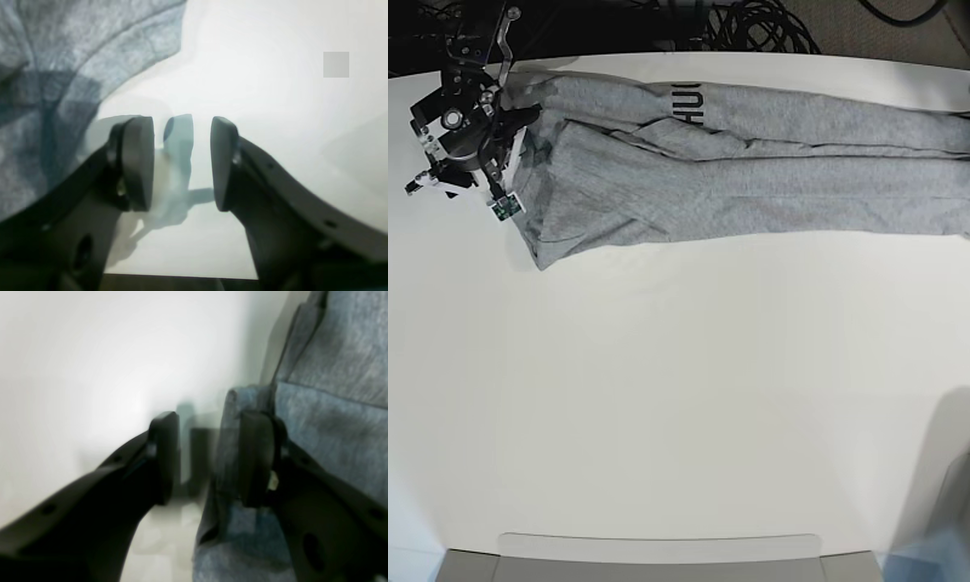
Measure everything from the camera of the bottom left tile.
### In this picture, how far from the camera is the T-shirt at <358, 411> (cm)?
10.9 centimeters

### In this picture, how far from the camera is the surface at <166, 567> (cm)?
16.8 centimeters

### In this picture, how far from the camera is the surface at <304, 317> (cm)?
10.6 centimeters

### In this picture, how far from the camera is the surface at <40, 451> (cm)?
15.5 centimeters

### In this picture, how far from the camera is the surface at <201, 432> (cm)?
14.0 centimeters

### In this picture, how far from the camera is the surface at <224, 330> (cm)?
12.4 centimeters

